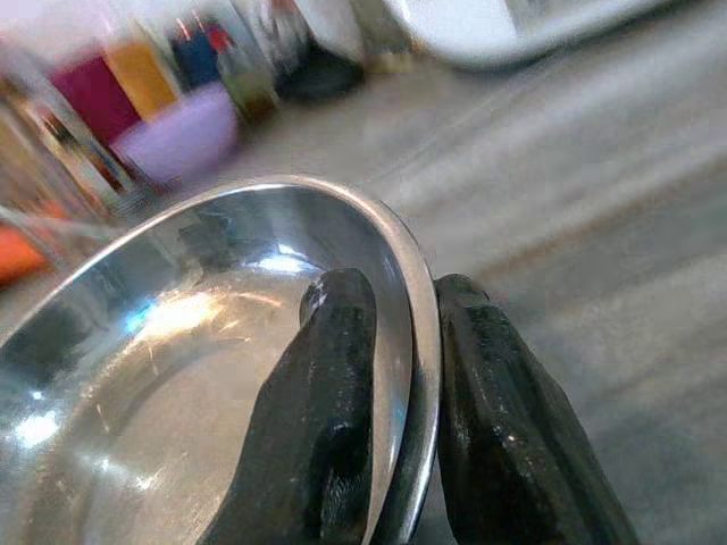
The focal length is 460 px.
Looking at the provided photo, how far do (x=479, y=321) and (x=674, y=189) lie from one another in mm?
129

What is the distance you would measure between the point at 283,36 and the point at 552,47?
0.332 meters

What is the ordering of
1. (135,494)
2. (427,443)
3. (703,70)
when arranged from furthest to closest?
(703,70)
(135,494)
(427,443)

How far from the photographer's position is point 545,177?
7.93 inches

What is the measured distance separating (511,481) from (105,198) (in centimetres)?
53.3

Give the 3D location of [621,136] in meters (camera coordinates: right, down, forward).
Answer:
(0.111, -0.056, 0.201)

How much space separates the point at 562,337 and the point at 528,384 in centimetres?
7.6

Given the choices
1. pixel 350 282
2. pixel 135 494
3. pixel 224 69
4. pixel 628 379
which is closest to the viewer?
pixel 350 282

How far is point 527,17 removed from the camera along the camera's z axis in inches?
11.50

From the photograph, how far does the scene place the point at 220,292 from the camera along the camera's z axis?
0.177 metres

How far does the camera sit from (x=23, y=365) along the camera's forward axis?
0.531ft

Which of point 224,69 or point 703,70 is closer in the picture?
point 703,70

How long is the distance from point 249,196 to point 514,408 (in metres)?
0.121

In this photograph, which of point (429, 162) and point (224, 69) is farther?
point (224, 69)

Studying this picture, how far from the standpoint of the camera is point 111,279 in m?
0.175

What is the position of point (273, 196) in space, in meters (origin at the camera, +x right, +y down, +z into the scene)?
(-0.031, -0.023, 0.154)

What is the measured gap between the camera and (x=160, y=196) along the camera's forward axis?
482mm

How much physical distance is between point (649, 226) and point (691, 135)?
0.188 feet

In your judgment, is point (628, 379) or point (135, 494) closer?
point (628, 379)

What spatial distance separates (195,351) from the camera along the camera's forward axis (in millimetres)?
169

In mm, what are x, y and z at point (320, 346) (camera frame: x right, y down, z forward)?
(-7, 12, 71)

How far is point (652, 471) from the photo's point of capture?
97 mm

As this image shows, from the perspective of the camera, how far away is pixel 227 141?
477 millimetres
